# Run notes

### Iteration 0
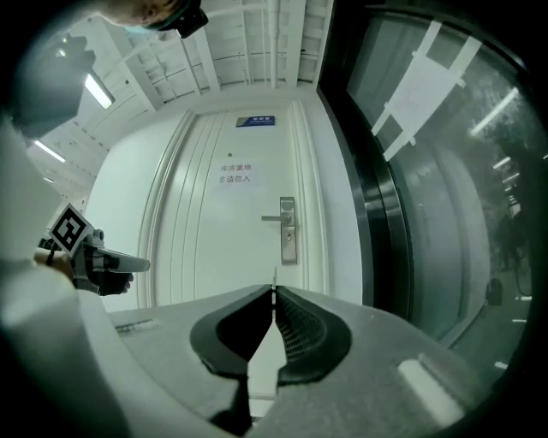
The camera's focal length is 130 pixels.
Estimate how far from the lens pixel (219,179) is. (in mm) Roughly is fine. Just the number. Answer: 696

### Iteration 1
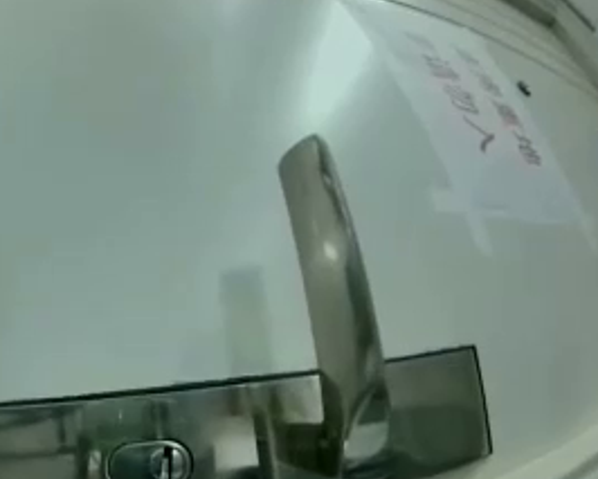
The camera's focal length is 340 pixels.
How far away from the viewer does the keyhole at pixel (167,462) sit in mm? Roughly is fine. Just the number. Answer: 113
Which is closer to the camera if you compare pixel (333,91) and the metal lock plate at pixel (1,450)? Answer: metal lock plate at pixel (1,450)
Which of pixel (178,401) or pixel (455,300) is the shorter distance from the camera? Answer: pixel (178,401)
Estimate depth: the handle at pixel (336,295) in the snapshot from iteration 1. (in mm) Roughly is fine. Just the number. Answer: 129
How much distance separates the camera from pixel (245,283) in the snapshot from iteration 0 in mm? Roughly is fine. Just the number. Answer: 540
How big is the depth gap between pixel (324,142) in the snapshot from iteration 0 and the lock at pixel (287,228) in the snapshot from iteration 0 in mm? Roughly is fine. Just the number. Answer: 124
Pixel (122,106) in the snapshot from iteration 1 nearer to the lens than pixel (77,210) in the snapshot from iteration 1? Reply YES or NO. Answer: NO
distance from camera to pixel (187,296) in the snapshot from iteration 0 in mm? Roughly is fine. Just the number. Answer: 517
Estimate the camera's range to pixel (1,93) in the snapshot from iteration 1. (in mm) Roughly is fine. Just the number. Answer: 179
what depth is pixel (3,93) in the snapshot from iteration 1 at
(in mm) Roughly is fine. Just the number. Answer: 179
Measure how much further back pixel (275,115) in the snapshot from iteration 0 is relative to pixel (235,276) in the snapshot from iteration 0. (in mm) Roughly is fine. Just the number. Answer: 302
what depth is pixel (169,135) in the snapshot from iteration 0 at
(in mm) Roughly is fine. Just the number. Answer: 772
